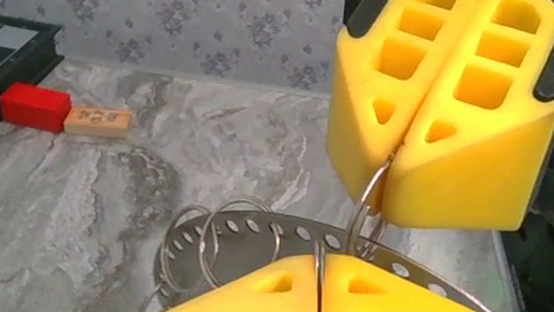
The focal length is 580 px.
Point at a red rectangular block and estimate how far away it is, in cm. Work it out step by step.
Pixel: (28, 105)
Endpoints: (30, 126), (38, 87)
Span in the image = sqrt((38 - 30)**2 + (126 - 87)**2) = 40 px
Physical span ~ 3.9 cm
Depth = focal length * physical span / span in the image = 580 * 3.9 / 40 = 56.5 cm
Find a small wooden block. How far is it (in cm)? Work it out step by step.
Pixel: (87, 119)
Endpoints: (66, 120), (129, 124)
Span in the image = sqrt((129 - 66)**2 + (124 - 120)**2) = 63 px
Physical span ~ 6.1 cm
Depth = focal length * physical span / span in the image = 580 * 6.1 / 63 = 56.2 cm
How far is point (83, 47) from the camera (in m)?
0.77
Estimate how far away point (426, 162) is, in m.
0.11
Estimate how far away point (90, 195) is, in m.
0.51
